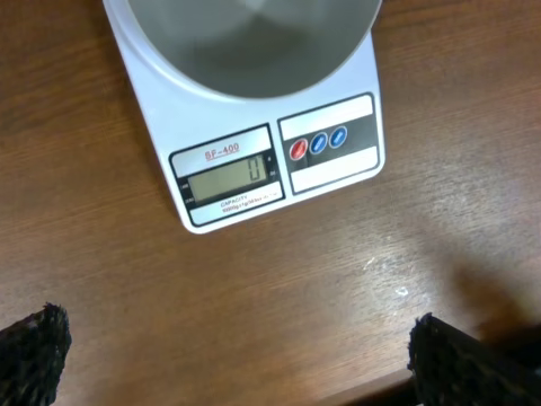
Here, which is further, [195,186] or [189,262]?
[189,262]

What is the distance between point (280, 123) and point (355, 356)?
22.6 centimetres

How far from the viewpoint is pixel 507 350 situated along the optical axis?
15.04 inches

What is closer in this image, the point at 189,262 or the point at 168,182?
the point at 168,182

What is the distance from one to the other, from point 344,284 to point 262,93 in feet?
0.635

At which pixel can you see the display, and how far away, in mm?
[231,179], 245 mm

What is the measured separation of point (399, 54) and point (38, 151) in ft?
0.846

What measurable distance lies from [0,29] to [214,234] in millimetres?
186

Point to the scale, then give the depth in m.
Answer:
[156, 124], 0.220 m

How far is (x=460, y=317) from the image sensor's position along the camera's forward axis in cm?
35.3

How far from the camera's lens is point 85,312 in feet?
0.868

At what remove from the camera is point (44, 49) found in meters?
0.214

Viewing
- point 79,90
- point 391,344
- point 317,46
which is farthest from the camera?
point 391,344

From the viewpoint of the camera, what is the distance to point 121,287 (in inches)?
10.46

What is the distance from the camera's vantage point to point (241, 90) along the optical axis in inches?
7.04

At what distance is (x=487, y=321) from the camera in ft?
1.194

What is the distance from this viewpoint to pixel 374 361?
34.4 centimetres

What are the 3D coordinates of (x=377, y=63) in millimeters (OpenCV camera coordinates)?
(76, -100, 267)

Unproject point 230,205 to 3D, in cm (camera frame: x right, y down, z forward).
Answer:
(-2.8, 0.2, 25.2)
